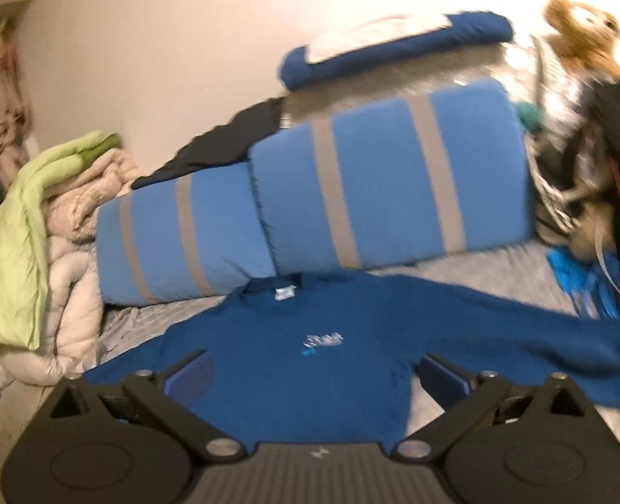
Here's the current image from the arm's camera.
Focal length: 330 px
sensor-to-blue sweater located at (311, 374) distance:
468 millimeters
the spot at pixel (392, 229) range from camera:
626 millimeters
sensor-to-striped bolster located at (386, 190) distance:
610 millimeters
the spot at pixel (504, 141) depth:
510 millimeters
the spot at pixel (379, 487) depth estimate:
43 millimeters
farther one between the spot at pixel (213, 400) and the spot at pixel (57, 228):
the spot at pixel (57, 228)
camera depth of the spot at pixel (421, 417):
337 millimeters
